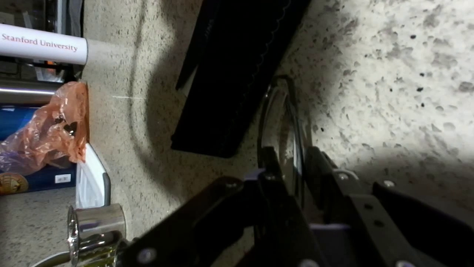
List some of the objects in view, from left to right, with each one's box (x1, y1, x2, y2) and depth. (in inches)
1. orange plastic bag: [0, 82, 88, 175], 28.9 in
2. white Stanford University tube: [0, 24, 87, 65], 24.3 in
3. silver metal cylinder: [0, 78, 63, 106], 27.6 in
4. dark blue box: [0, 164, 76, 195], 32.4 in
5. silver metal cylinder: [67, 204, 126, 266], 19.1 in
6. white plastic container: [76, 144, 110, 208], 25.9 in

